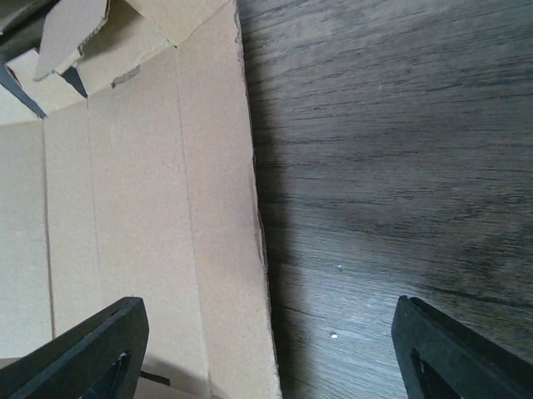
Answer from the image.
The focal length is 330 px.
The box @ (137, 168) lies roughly 125 mm from the fingertips.
